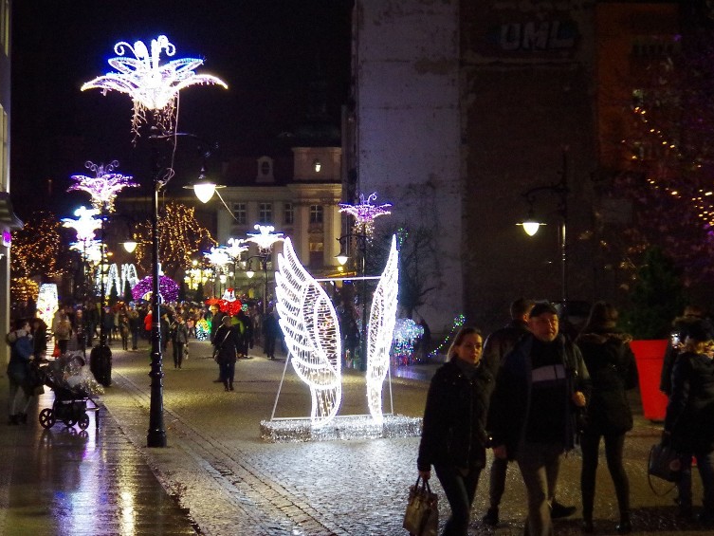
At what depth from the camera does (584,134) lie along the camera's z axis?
54462 millimetres

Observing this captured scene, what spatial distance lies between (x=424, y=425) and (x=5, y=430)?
12.4m

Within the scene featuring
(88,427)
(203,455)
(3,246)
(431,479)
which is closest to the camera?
(431,479)

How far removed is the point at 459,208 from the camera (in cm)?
5428

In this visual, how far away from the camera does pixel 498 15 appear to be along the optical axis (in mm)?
53490

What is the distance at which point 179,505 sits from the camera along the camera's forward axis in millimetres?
11919

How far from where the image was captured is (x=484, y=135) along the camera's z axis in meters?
54.5

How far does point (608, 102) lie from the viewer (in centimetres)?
5271

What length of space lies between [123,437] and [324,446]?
11.0ft

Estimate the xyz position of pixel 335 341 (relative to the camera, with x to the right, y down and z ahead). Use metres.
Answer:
(-0.32, 1.08, 18.33)

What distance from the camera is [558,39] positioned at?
176ft

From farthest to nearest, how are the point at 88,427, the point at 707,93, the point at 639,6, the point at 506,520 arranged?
the point at 639,6, the point at 707,93, the point at 88,427, the point at 506,520

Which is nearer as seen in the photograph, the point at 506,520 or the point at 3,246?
the point at 506,520

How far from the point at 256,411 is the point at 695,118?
1164cm

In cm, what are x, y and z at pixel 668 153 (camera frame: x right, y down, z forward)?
(771, -284, 3116)

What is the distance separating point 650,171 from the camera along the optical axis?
37.8 meters

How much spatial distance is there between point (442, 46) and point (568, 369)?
47.1m

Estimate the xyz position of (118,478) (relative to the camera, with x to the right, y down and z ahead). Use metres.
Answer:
(-2.60, 2.29, 13.75)

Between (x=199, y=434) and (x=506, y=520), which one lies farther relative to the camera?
(x=199, y=434)

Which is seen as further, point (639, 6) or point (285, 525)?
point (639, 6)

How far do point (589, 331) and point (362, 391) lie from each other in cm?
1795

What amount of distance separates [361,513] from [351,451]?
4989mm

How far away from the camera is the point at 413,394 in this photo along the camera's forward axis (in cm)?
2705
